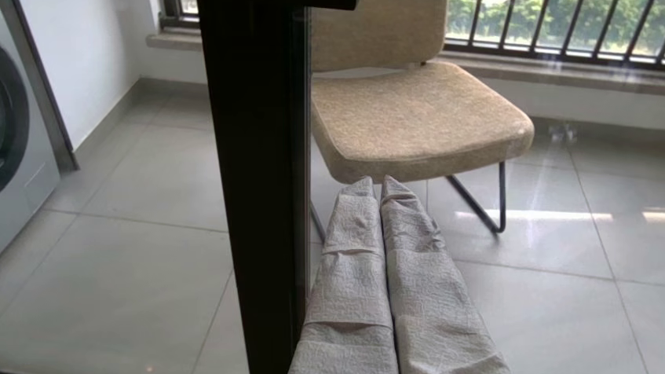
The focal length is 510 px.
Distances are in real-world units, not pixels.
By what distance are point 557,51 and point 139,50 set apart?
5.730ft

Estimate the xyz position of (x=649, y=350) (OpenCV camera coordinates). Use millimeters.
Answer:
(880, 452, 1359)

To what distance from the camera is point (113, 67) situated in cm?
213.1

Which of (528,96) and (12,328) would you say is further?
(528,96)

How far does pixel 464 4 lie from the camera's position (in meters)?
2.066

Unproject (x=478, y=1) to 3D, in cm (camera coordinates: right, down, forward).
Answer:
(57.8, -71.8, 205.0)

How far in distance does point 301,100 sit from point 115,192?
4.892ft

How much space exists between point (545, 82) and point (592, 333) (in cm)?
105.9

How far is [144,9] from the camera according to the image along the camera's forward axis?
2.180 meters

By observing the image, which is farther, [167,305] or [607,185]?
[607,185]

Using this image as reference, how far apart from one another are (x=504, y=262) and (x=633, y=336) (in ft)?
1.349

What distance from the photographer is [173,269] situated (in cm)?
156.5

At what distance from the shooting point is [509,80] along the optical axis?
207.1 cm

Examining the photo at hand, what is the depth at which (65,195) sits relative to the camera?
1801mm

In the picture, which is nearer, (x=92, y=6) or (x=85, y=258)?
(x=85, y=258)

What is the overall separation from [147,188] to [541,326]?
4.517 ft

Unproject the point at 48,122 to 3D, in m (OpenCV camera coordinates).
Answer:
(-0.928, -0.209, 1.711)

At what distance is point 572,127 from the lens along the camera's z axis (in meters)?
2.145

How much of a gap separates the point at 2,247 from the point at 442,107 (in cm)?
140.9

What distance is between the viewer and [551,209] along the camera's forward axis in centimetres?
180.1

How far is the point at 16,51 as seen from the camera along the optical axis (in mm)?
1533
